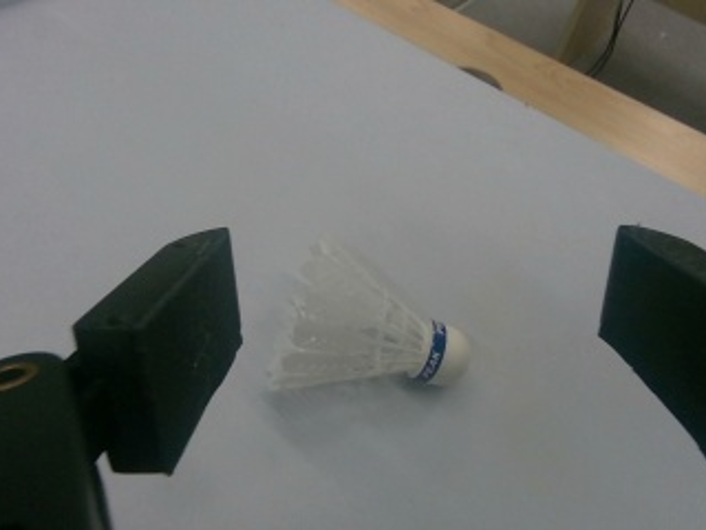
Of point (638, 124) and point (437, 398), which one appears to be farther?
point (638, 124)

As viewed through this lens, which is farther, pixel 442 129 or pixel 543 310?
pixel 442 129

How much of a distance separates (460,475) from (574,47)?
1.59 m

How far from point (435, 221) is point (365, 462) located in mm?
131

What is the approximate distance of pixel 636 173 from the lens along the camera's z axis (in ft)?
0.97

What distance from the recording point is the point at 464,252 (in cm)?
25.1

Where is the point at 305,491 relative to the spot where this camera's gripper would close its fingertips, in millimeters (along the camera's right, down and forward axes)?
(-35, 80, 74)

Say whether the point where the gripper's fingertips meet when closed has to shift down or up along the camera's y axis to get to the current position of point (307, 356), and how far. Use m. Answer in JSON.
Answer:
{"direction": "down", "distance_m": 0.032}

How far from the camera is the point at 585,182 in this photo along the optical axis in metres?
0.29

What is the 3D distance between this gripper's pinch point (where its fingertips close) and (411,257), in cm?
13.8

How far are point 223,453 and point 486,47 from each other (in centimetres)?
36.8

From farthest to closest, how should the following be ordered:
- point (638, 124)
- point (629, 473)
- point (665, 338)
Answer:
point (638, 124) > point (629, 473) > point (665, 338)

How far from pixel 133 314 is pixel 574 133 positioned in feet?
1.03

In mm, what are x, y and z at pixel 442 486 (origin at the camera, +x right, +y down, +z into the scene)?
(36, 88, 188)

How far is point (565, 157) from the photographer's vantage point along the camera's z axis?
297mm

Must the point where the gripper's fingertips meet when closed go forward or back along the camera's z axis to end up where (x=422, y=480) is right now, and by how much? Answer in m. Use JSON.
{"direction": "forward", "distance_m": 0.078}

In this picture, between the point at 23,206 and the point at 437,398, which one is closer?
the point at 437,398

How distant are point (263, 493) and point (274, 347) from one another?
5.9 cm

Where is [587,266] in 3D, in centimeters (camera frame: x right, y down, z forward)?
(12.8, 0.1, 25.2)

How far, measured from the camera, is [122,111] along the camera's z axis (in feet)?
0.95

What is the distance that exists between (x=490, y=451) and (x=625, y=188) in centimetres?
19.1

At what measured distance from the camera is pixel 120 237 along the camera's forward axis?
0.798 ft

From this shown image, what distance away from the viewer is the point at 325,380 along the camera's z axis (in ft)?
0.67

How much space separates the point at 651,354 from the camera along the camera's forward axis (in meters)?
0.09

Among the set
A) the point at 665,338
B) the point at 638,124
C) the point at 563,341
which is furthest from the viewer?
the point at 638,124

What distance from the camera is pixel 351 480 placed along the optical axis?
0.19 meters

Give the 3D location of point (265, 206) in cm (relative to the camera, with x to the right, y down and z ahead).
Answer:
(-4.6, -3.1, 26.0)
